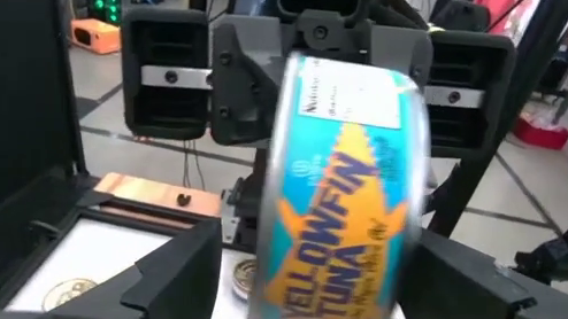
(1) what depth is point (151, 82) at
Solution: In this image, the depth of point (151, 82) is roughly 185mm.
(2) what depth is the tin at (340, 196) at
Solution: In this image, the depth of the tin at (340, 196) is roughly 76mm.
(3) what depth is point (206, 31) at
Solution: In this image, the depth of point (206, 31) is roughly 186mm.
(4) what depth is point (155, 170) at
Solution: In this image, the depth of point (155, 170) is roughly 2643mm.
